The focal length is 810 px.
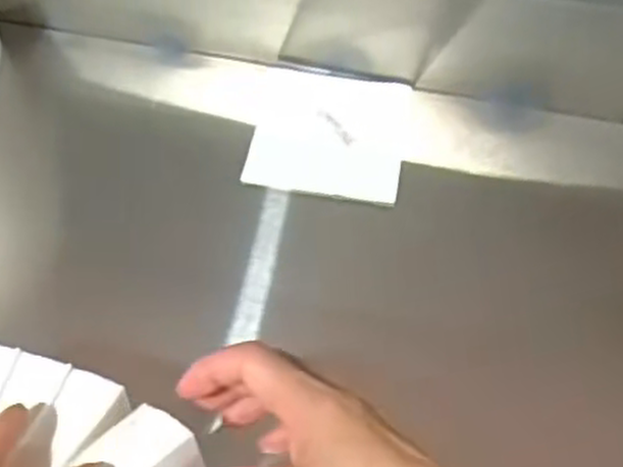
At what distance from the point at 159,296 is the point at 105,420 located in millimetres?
336

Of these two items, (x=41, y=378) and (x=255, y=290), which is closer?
(x=41, y=378)

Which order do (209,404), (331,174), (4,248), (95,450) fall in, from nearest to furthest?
(95,450)
(209,404)
(331,174)
(4,248)

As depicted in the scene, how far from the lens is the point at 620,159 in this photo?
2.030 ft

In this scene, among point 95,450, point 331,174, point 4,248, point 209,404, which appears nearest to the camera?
point 95,450

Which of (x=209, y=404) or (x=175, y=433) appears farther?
(x=209, y=404)

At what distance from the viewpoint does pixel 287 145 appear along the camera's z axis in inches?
24.12

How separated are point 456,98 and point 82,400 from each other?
398mm

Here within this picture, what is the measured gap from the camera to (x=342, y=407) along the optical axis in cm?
34.8

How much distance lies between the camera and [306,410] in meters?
0.347

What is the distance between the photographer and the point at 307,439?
0.346 meters

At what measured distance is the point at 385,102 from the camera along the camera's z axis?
0.629m

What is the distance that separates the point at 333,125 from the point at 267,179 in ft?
0.241

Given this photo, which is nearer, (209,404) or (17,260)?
(209,404)

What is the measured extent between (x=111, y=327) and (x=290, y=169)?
225 millimetres

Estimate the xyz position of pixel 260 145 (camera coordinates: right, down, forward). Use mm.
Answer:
(-39, -67, 615)

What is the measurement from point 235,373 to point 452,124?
1.081 ft

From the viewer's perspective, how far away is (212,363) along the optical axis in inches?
14.74

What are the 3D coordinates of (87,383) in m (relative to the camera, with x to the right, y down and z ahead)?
(-0.103, 0.069, 0.373)

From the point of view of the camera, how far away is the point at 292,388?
1.159 ft

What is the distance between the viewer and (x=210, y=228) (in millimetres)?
691

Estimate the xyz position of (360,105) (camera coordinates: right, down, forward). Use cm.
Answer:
(3.8, -10.0, 63.3)

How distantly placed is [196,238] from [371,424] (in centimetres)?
37.9
